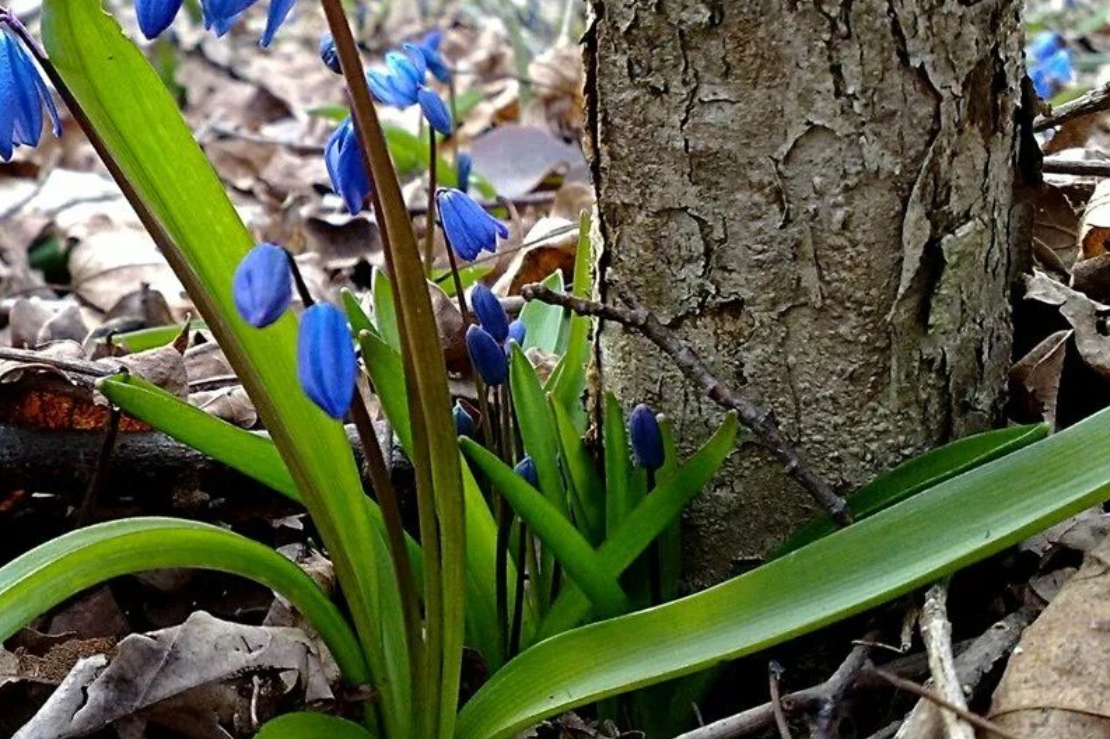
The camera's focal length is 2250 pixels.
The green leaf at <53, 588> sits 10 in from the camera.
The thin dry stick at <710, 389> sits 11 in from the camera.
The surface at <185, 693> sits 11 in from the camera.
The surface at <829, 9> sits 11 in from the camera.
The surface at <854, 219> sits 11 in from the camera.
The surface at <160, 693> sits 11 in from the camera.
